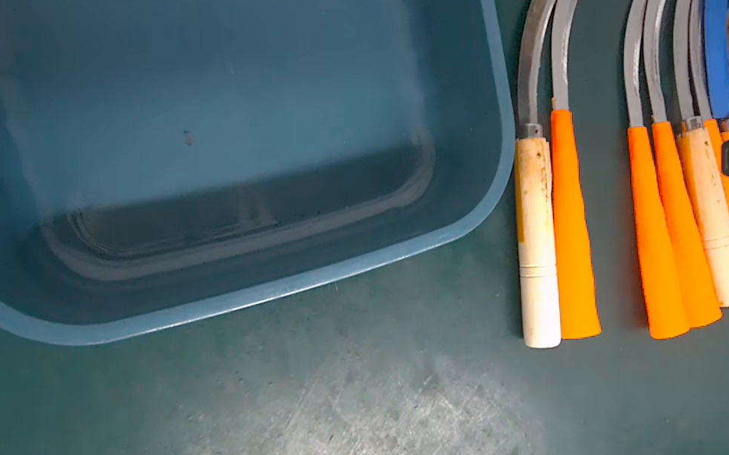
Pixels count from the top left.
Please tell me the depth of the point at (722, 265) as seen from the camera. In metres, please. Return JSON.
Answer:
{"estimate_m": 0.347}
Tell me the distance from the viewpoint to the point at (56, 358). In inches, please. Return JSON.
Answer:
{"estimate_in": 10.4}
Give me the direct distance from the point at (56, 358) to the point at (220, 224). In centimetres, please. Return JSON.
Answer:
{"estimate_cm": 10.1}
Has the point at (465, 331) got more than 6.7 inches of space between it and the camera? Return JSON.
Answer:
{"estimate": true}
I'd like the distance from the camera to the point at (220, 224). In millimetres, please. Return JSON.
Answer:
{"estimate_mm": 283}
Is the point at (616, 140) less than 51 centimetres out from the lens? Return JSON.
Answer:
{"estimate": true}
